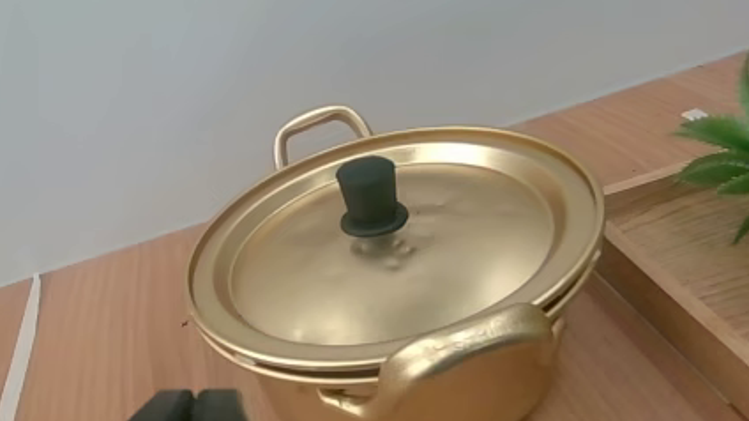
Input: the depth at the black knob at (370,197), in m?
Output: 0.267 meters
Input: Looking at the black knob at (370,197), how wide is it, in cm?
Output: 2.0 centimeters
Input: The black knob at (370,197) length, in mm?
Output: 32 millimeters
